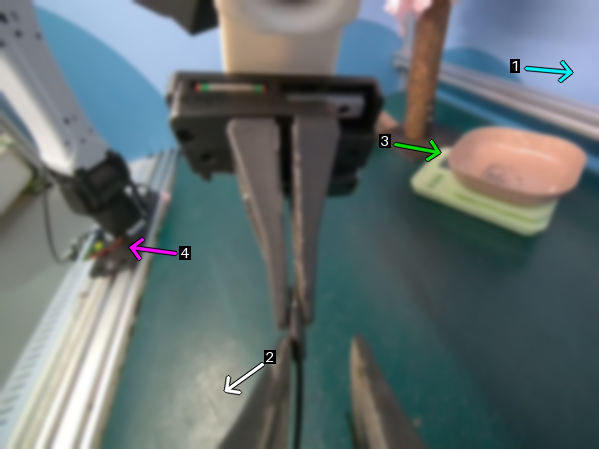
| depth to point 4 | 45.8 centimeters |
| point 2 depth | 27.6 centimeters |
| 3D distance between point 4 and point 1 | 78.9 centimeters |
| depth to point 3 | 46.2 centimeters |
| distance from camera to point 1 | 37.4 centimeters |
